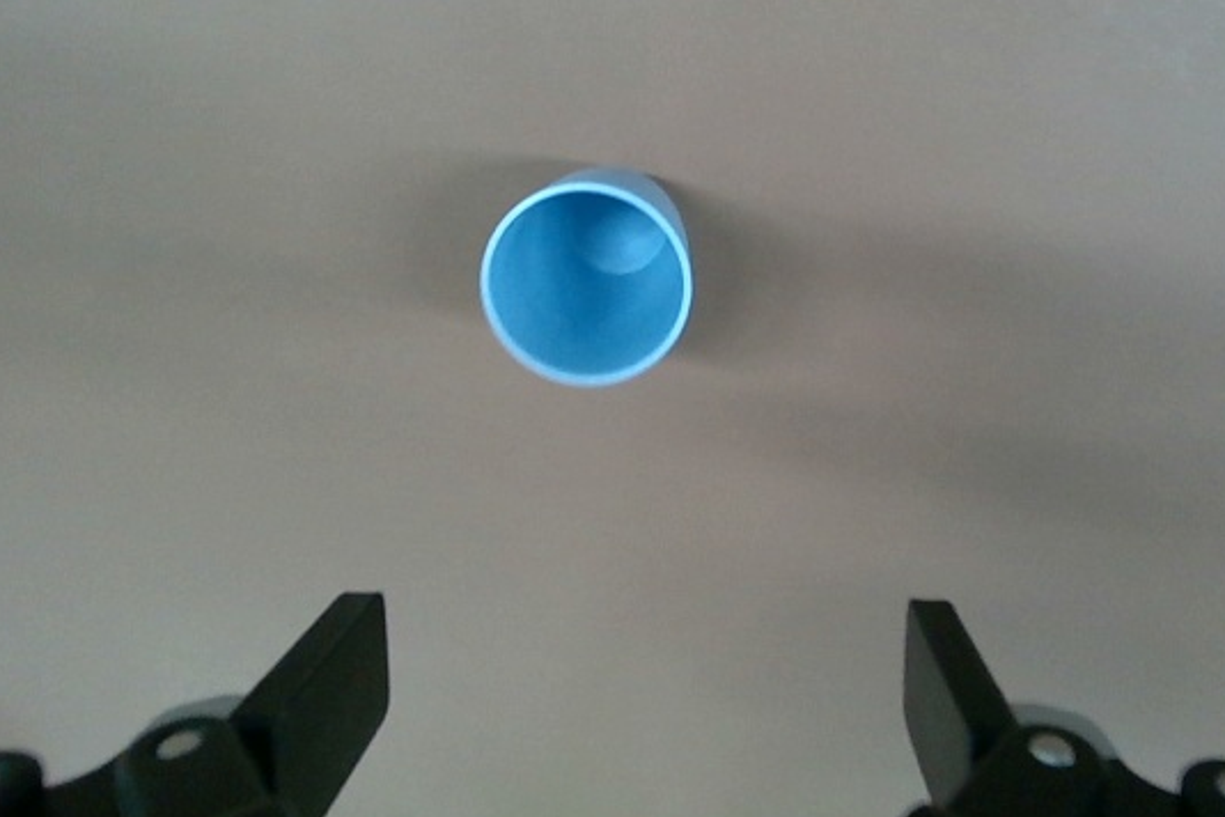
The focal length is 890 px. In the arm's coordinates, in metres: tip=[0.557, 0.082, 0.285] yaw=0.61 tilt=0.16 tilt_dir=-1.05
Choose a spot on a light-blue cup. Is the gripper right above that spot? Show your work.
Light-blue cup: at (586, 262)
Spot straight below the gripper: (685, 317)
Error right in the image ≈ -0.052 m
Error up in the image ≈ -0.001 m
Image right, in the arm's axes = (cos(yaw), sin(yaw)) = (cos(0.61), sin(0.61)) = (0.820, 0.573)
Image up, in the arm's axes = (-sin(yaw), cos(yaw)) = (-0.573, 0.820)
Move = error right × image right + error up × image up = -0.052 × (0.820, 0.573) + (-0.001) × (-0.573, 0.820) = (-0.042, -0.031) m
Goal = tip + move = (0.557, 0.082) + (-0.042, -0.031) = (0.515, 0.051) m
Length of the move = √((-0.042)² + (-0.031)²) = 0.052 m
Lined up (within 0.02 m)? 0.052 ≥ 0.02, so no
